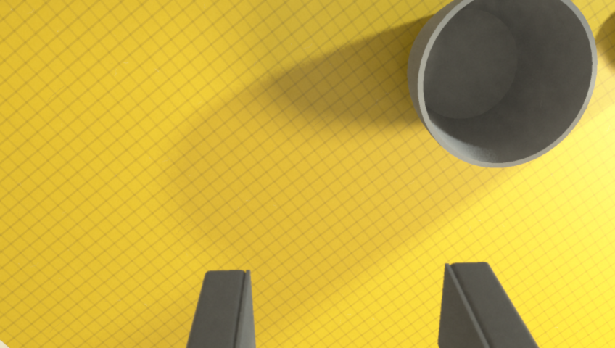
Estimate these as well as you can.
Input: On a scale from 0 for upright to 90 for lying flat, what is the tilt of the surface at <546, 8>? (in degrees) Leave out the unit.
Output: 8
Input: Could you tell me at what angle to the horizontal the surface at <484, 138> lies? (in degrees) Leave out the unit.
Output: 78
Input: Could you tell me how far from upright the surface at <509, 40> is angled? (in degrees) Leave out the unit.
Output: 89
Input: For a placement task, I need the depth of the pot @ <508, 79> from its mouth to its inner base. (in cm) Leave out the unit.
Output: 9
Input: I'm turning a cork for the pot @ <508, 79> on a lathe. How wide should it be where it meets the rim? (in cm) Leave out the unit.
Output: 13
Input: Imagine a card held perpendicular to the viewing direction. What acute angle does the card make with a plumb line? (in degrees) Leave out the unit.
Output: 71
